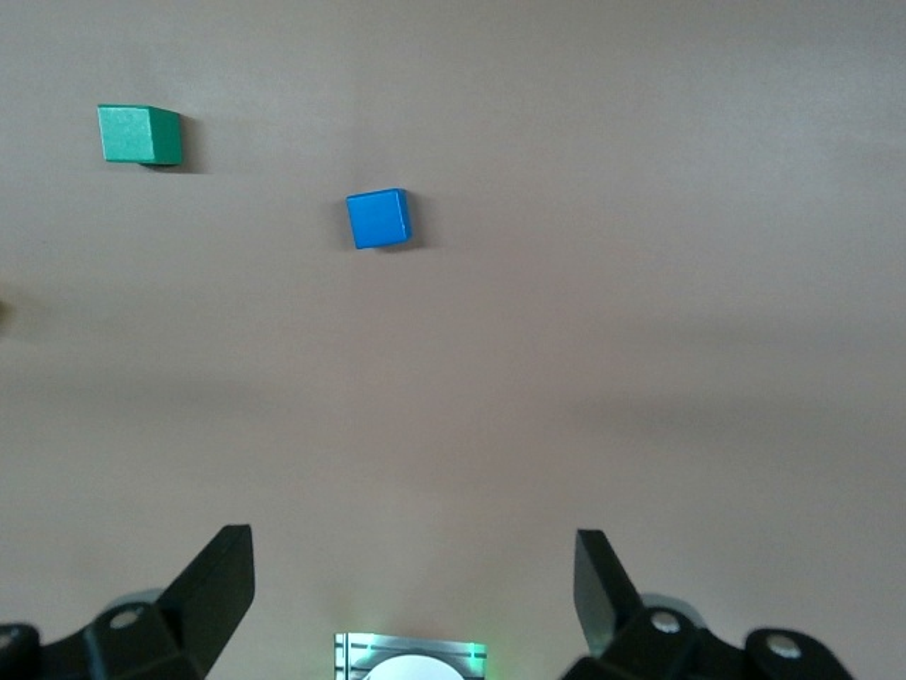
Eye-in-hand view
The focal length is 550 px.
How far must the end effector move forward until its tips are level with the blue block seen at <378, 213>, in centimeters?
Approx. 36.7 cm.

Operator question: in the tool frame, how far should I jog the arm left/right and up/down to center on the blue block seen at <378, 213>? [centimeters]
Left by 5.9 cm, up by 13.9 cm.

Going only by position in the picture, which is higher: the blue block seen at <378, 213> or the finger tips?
The blue block seen at <378, 213>.

